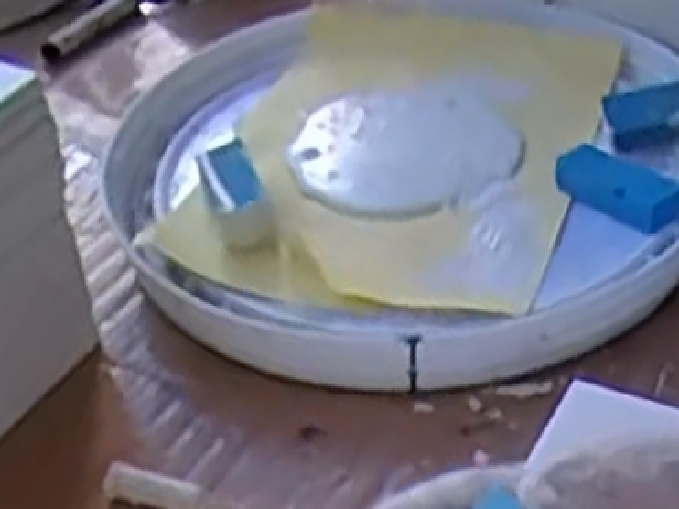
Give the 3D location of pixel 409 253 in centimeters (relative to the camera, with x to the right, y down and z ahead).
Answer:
(3.4, 0.0, 67.1)

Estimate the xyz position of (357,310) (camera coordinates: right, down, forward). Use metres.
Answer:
(0.008, 0.025, 0.625)

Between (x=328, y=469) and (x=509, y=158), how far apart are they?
0.728 feet

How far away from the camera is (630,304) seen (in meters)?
0.60

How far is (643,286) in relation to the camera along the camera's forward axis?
0.60m

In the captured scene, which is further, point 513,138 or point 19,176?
point 513,138

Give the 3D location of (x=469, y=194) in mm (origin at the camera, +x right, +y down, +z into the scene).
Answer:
(65, -30, 687)

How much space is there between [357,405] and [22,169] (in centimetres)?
17.6

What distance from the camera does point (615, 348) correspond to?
2.016 ft

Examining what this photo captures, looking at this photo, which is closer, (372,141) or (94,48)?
(372,141)

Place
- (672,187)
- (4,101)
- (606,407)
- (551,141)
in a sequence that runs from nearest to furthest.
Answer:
(606,407) → (4,101) → (672,187) → (551,141)

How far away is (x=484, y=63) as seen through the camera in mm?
783

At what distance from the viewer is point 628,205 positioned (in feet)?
2.14

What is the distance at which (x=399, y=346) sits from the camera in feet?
1.92

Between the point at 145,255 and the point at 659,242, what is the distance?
0.799 feet

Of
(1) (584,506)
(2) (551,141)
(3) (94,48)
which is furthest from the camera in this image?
(3) (94,48)

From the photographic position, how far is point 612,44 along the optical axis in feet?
2.55

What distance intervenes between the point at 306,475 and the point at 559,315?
0.415ft

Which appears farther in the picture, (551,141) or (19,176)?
(551,141)

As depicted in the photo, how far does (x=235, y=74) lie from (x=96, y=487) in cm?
27.8

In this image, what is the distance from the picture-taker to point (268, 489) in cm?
57.7

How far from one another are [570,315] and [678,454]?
0.29m

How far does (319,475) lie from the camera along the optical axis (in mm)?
573
